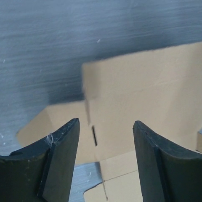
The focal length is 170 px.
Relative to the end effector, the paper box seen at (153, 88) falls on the right.
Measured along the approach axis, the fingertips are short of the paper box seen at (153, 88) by 11 cm.
